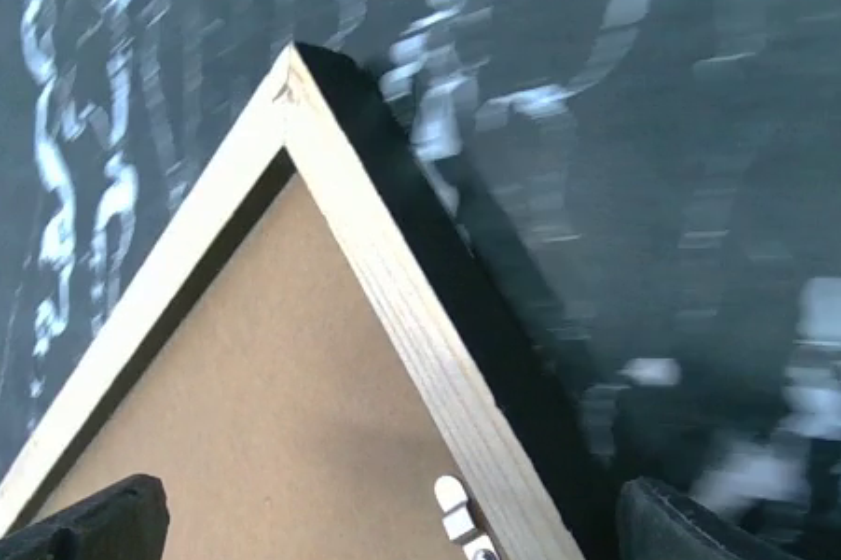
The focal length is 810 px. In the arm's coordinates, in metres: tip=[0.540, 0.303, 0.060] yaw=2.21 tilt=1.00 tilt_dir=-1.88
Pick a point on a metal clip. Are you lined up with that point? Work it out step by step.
Metal clip: pixel (468, 538)
Where the gripper would land if lowered straight down: (454, 476)
Gap right in the image ≈ -0.003 m
Gap up in the image ≈ -0.015 m
Image right, in the arm's axes = (cos(yaw), sin(yaw)) = (cos(2.21), sin(2.21)) = (-0.597, 0.803)
Image up, in the arm's axes = (-sin(yaw), cos(yaw)) = (-0.803, -0.597)
Move = gap right * image right + gap up * image up = -0.003 * (-0.597, 0.803) + (-0.015) * (-0.803, -0.597) = (0.014, 0.007) m
New position = tip + move = (0.540, 0.303) + (0.014, 0.007) = (0.554, 0.310) m
Length of the move = sqrt(0.014^2 + 0.007^2) = 0.016 m
Lined up (within 0.02 m)? 0.016 < 0.02, so yes
